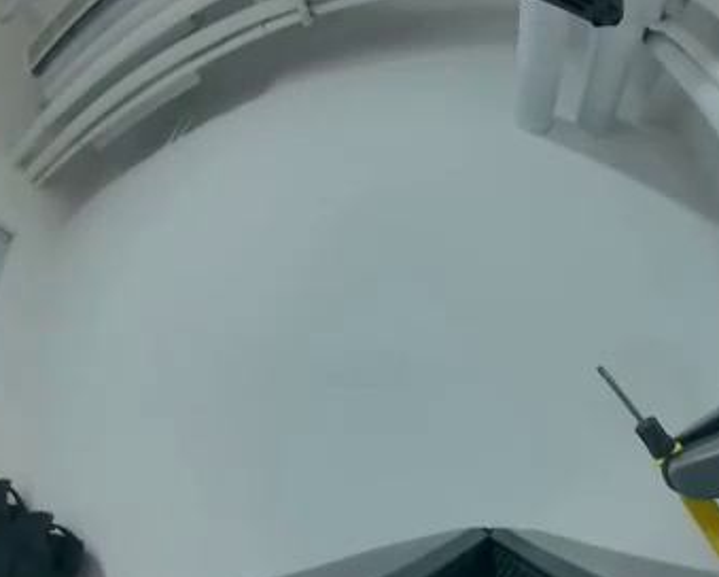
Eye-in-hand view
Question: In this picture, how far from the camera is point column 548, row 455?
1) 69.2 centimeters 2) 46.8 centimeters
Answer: 2) 46.8 centimeters

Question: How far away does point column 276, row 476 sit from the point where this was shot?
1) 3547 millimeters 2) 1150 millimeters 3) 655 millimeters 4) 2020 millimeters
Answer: 3) 655 millimeters

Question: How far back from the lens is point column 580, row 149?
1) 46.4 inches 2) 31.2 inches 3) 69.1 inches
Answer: 2) 31.2 inches

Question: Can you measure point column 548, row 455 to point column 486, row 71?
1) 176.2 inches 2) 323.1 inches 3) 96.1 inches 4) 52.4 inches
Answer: 4) 52.4 inches

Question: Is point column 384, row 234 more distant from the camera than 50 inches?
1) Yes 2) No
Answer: 2) No

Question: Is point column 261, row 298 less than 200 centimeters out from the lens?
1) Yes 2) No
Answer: 1) Yes

